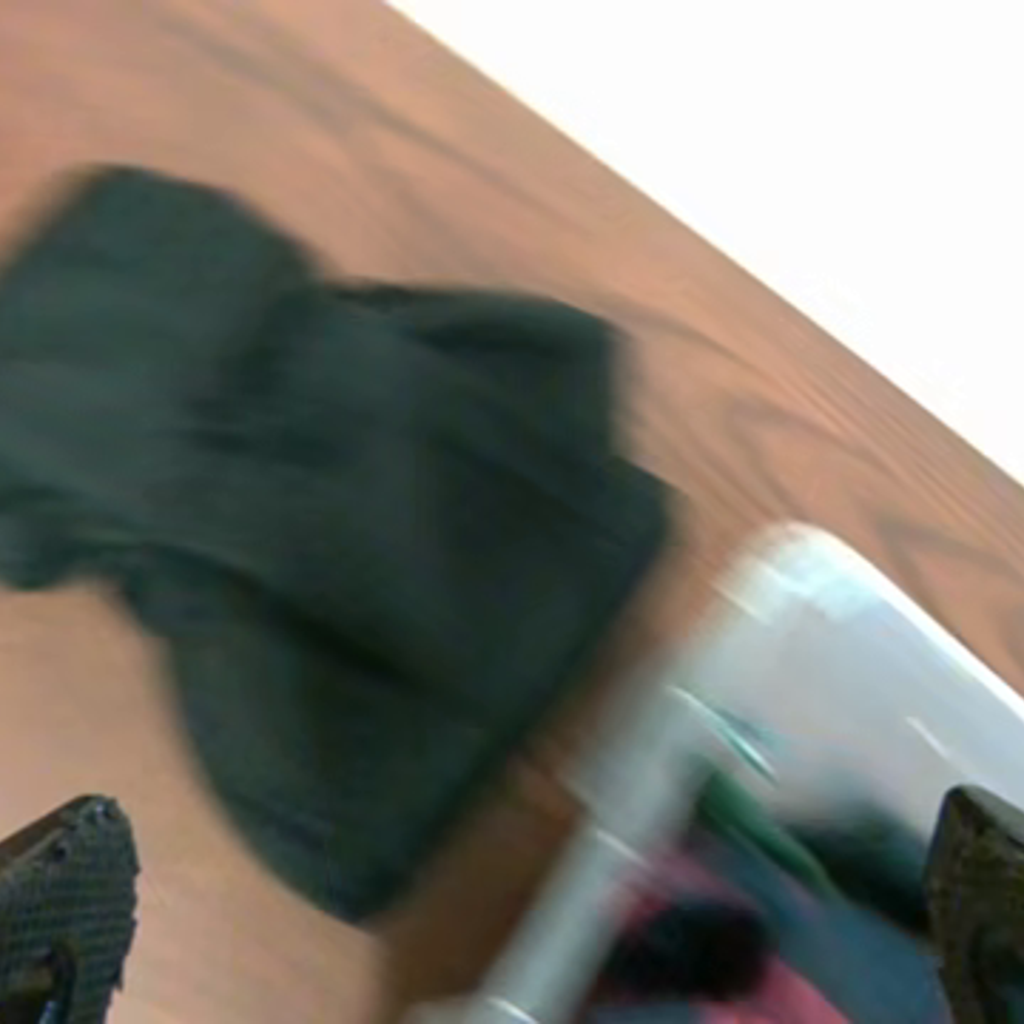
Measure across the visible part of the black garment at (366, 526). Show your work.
Actual span ~ 26.9 cm
Opposite edges: (49, 224), (550, 701)
Span in the image = sqrt((550 - 49)**2 + (701 - 224)**2) = 692 px
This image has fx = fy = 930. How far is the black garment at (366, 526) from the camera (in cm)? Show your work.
Distance = focal length * actual span / span in the image = 930 * 26.9 / 692 = 36.2 cm
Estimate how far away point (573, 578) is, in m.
0.378
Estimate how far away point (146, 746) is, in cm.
34.3
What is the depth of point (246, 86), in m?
0.473
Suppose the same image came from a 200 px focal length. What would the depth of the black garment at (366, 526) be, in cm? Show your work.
Distance = focal length * actual span / span in the image = 200 * 26.9 / 692 = 7.8 cm
